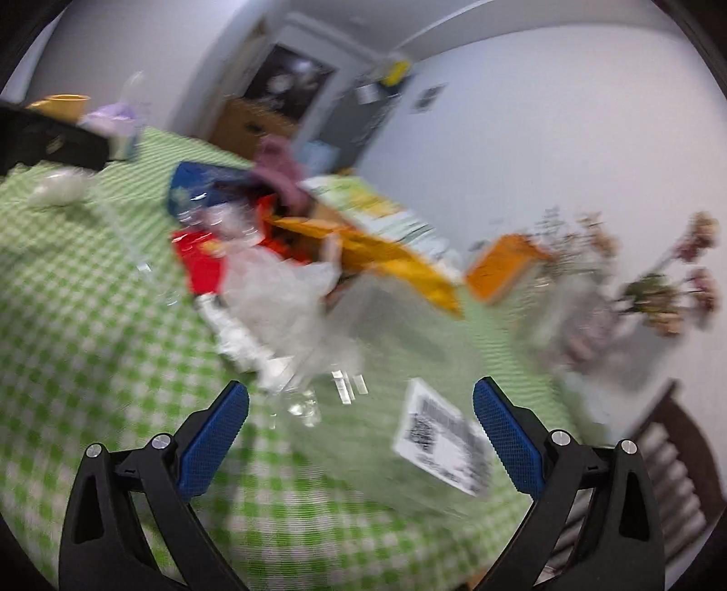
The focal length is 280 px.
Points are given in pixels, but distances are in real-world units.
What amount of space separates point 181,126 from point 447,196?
106.02 inches

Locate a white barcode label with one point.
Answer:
[443,439]

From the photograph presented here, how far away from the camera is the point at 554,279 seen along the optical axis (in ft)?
2.022

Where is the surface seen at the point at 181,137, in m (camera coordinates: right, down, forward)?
(-0.423, -0.385, 0.472)

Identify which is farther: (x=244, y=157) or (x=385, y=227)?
(x=244, y=157)

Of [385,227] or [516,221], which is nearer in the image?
[385,227]

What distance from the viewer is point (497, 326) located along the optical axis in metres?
0.607

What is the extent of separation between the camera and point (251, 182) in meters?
0.250

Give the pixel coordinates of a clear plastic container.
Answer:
[386, 364]

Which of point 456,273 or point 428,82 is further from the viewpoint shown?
point 428,82

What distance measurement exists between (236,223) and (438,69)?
9.538 ft

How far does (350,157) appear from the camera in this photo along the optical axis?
278.5cm

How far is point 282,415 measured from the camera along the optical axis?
0.433ft

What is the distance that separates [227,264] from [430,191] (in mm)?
1522

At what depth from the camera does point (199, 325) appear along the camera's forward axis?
147mm

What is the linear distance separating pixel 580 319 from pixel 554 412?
226 millimetres

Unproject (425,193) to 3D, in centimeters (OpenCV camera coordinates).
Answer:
(36.9, -62.9, 152.9)

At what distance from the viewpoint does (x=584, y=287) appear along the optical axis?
0.424 metres

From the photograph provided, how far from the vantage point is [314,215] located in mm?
301
